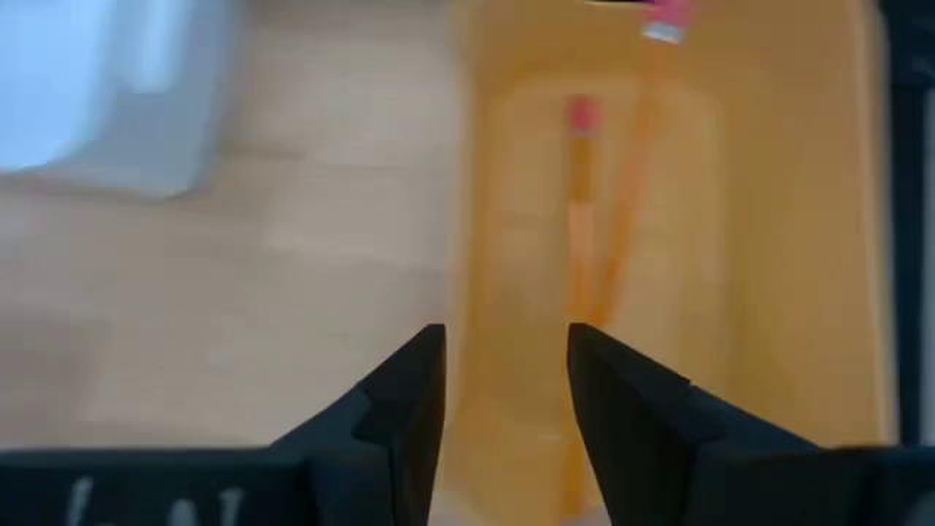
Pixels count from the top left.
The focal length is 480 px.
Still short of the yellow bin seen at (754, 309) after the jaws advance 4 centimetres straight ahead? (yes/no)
Yes
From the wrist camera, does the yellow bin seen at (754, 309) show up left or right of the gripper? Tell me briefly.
From what I can see, right.
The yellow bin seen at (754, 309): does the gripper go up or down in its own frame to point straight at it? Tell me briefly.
The gripper should go down.
